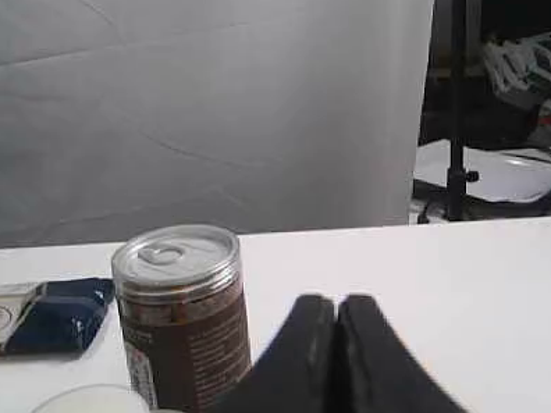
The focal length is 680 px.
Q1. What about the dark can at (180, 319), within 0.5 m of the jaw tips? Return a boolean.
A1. True

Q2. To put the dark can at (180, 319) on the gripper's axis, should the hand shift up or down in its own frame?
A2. Down

